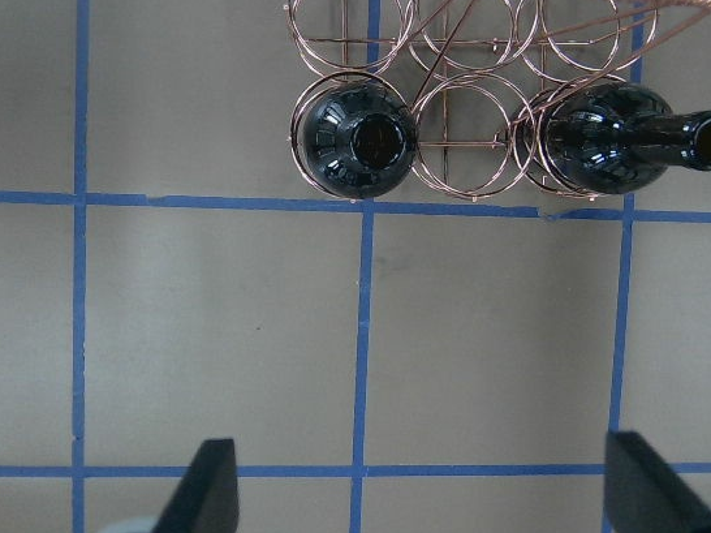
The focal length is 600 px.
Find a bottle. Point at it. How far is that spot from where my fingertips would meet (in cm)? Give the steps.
Where the fingertips would meet: pixel (416, 448), depth ≈ 16.0 cm
Bottle: pixel (612, 137), depth ≈ 36.0 cm
Ahead = object depth - fingertip depth = 36.0 - 16.0 = 20.0 cm
Right of the fingertips ≈ 13.1 cm
Down from the fingertips ≈ -11.0 cm
Total distance = √(ahead² + right² + down²) = √(20.0² + 13.1² + (-11.0)²) = 26.3 cm
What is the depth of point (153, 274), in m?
0.518
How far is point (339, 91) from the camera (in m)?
0.367
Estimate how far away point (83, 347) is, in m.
0.518
